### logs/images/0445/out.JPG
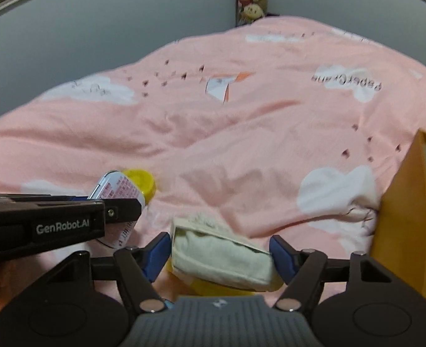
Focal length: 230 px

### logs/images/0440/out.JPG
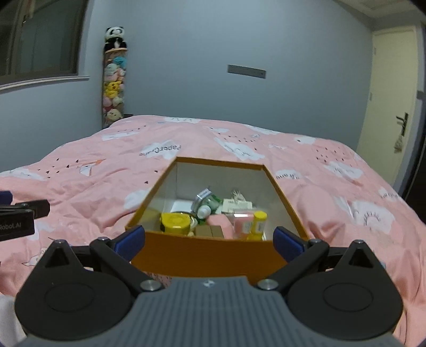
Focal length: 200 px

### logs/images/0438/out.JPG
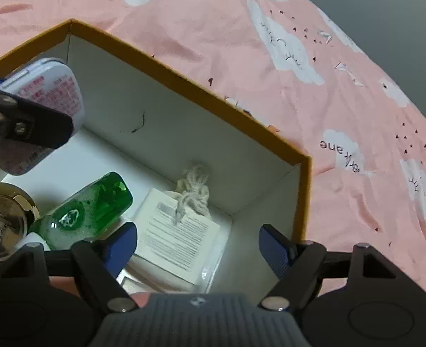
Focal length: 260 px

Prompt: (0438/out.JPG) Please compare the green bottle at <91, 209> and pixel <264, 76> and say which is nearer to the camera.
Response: green bottle at <91, 209>

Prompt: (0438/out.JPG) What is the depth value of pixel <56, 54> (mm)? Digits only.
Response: 162

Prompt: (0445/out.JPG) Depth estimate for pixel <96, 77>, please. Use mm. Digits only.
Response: 424

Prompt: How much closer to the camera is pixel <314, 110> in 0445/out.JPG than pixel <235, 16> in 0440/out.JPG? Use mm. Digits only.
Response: 1318

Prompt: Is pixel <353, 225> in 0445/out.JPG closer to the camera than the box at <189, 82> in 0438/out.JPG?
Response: No

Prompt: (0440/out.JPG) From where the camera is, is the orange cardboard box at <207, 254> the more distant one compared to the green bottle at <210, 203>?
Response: No

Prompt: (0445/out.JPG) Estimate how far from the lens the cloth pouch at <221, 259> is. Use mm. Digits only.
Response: 115

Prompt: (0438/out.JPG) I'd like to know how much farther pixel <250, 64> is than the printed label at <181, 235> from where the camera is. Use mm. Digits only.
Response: 191

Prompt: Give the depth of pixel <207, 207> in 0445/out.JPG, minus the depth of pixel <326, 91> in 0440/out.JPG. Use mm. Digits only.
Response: -1647

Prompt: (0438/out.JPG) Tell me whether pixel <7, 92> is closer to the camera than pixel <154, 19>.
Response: Yes

